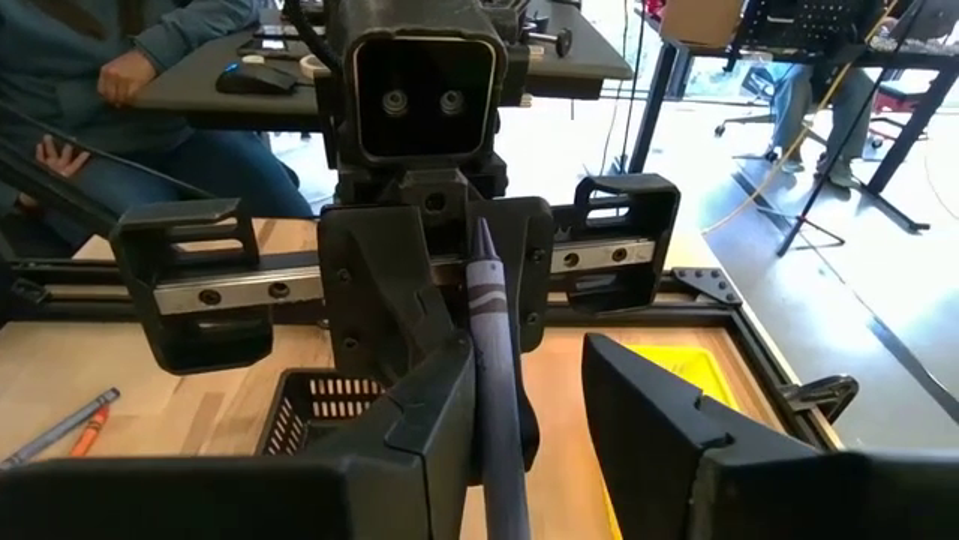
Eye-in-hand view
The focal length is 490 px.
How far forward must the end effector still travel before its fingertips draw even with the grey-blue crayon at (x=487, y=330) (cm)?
0.6 cm
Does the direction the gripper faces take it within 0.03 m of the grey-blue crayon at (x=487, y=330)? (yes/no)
Yes
